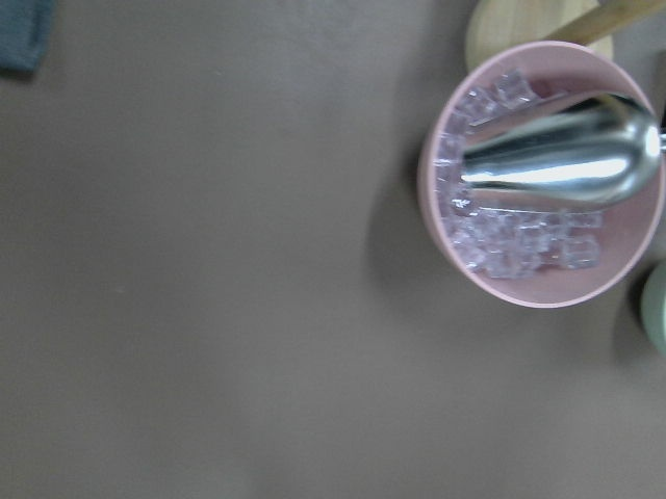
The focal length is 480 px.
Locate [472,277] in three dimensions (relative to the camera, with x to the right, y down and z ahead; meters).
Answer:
(0.105, 0.022, 0.366)

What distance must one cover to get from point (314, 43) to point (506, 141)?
0.599 feet

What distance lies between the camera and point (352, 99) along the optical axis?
0.424 meters

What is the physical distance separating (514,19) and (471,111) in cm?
12.6

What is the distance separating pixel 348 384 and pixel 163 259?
194mm

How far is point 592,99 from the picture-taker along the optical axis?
0.367m

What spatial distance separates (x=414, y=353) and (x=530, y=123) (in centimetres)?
22.2

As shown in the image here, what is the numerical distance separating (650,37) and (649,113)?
19.5 centimetres

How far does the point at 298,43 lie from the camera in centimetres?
41.3

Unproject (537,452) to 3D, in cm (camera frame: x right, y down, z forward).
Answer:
(20.2, 20.4, 47.8)

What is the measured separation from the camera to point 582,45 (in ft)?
1.295

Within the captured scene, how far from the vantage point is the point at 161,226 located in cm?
39.5

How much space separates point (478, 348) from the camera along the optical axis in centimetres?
46.0

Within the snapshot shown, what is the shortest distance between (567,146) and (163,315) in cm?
34.3

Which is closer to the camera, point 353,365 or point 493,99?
point 493,99

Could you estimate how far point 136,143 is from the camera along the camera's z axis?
1.275 feet

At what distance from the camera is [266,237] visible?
0.414 meters

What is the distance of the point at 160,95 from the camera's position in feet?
1.283

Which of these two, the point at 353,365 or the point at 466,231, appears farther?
the point at 353,365

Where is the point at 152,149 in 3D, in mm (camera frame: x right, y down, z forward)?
(-148, -80, 391)

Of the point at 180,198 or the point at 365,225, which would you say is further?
the point at 365,225
